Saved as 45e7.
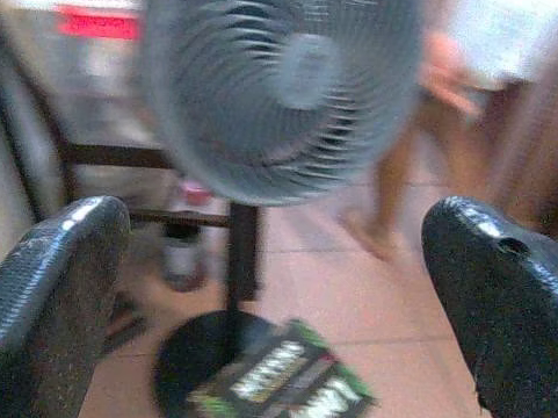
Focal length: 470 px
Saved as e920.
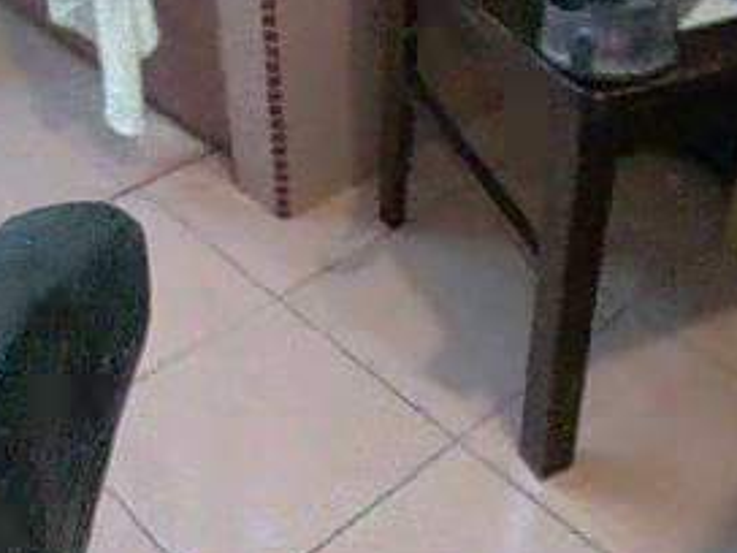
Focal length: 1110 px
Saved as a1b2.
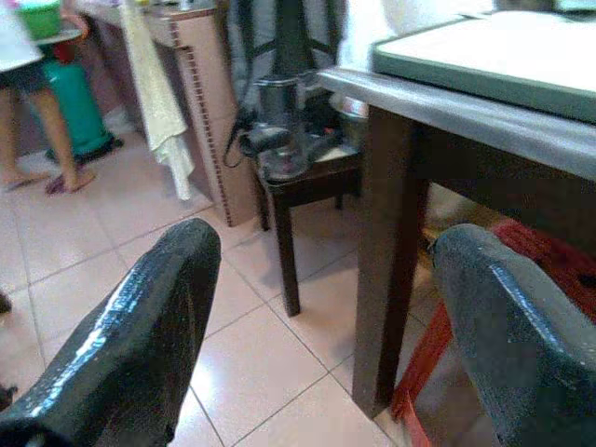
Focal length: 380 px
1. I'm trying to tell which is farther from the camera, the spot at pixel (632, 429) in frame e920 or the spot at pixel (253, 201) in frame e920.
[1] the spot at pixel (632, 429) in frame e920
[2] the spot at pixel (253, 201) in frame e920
2
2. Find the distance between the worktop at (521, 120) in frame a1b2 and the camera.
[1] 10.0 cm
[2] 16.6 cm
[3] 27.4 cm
3
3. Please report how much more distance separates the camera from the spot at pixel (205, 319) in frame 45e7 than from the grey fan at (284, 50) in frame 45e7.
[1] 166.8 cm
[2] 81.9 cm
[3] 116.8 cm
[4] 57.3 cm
4
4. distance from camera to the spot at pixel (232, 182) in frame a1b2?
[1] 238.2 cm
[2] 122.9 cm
2
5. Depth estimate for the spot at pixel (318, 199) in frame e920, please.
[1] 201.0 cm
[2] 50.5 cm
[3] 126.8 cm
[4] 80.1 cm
3
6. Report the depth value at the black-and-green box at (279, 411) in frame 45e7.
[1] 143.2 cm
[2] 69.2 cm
2
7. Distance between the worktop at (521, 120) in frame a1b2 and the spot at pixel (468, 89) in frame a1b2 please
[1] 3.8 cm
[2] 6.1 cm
2
